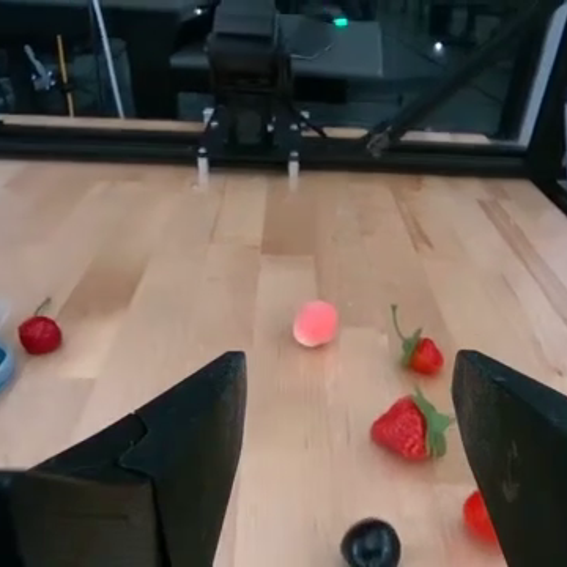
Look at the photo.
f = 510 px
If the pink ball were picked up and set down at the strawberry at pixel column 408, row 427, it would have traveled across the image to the right.
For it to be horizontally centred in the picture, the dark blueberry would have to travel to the left.
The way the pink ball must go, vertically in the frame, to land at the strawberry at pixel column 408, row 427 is down.
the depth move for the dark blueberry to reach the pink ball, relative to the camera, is farther
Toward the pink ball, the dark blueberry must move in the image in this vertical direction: up.
